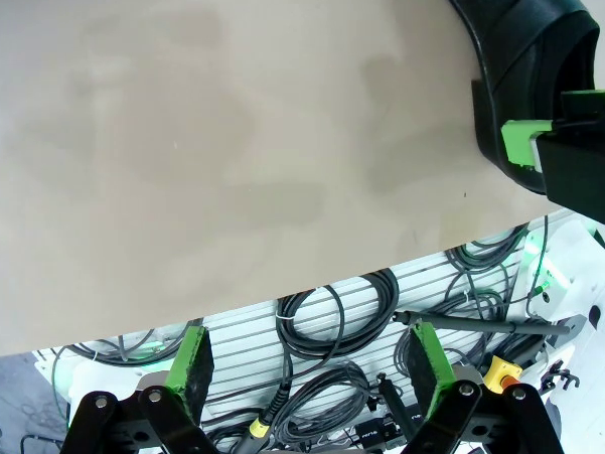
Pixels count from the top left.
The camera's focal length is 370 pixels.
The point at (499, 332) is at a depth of 608 millimetres.
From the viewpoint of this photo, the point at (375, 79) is 220 millimetres away.
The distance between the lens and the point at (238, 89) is 205 millimetres.
